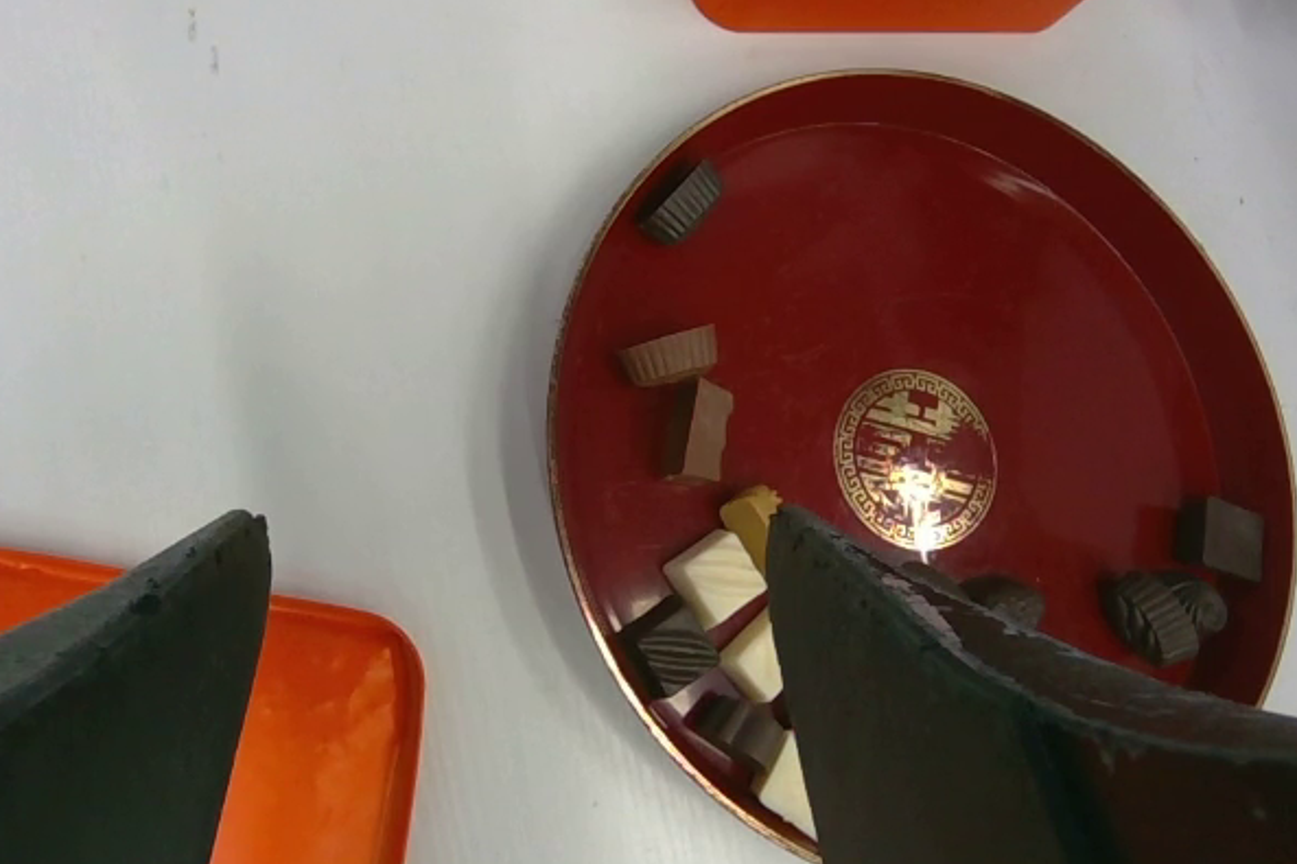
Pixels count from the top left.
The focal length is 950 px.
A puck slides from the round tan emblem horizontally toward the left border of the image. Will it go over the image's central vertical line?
Yes

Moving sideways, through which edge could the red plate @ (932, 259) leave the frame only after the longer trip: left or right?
Left

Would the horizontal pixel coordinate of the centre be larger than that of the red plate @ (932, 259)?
No

